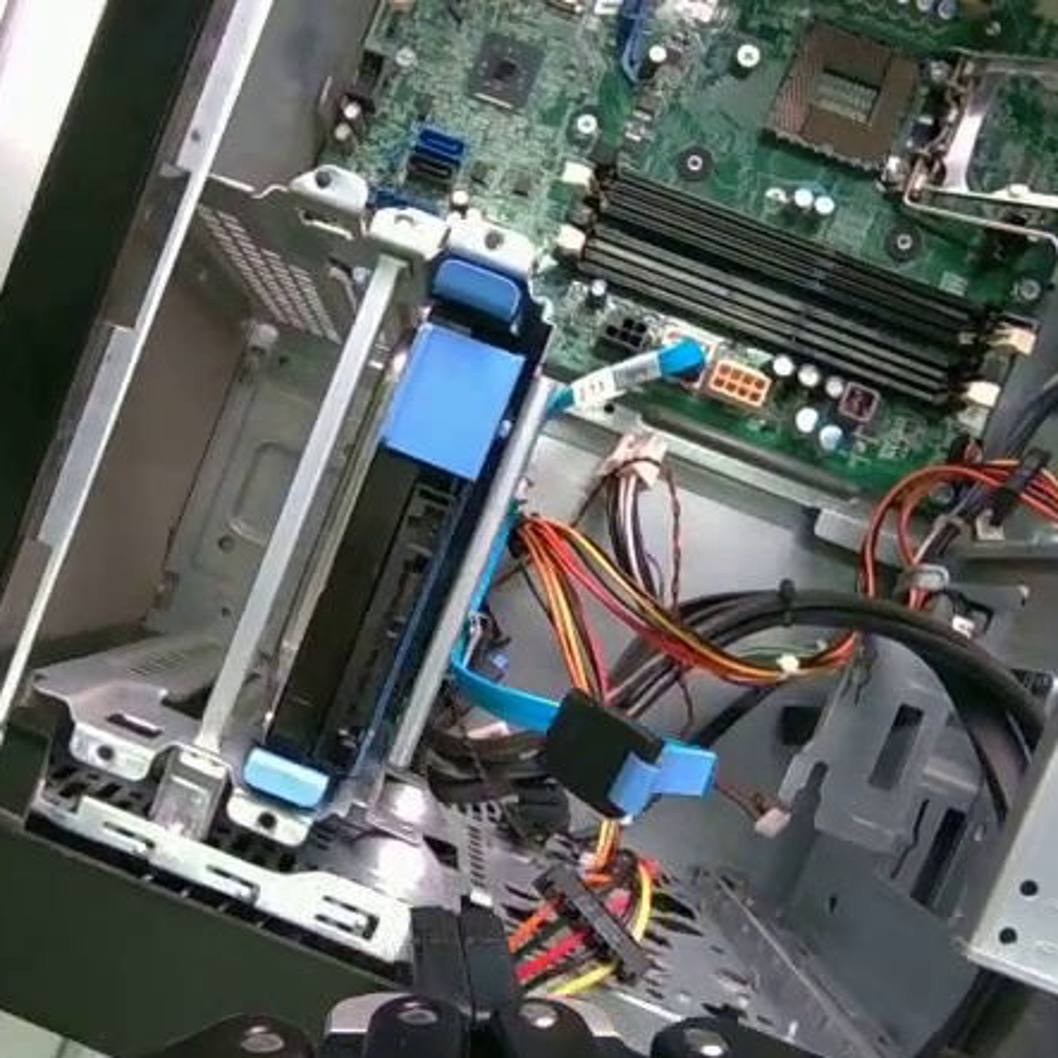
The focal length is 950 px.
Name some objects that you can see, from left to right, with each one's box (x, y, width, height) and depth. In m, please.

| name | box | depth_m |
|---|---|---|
| silver metal bracket | [33, 633, 191, 150] | 0.212 |
| silver metal bracket | [33, 795, 378, 167] | 0.181 |
| silver metal bracket | [150, 748, 79, 93] | 0.201 |
| silver metal bracket | [224, 788, 89, 60] | 0.192 |
| black RAM slot | [265, 451, 186, 325] | 0.194 |
| silver metal bracket | [289, 165, 81, 71] | 0.185 |
| black RAM slot | [580, 229, 380, 177] | 0.314 |
| black RAM slot | [602, 174, 382, 170] | 0.314 |
| black cable bundle | [623, 590, 421, 229] | 0.227 |
| silver metal bracket | [781, 642, 170, 211] | 0.280 |

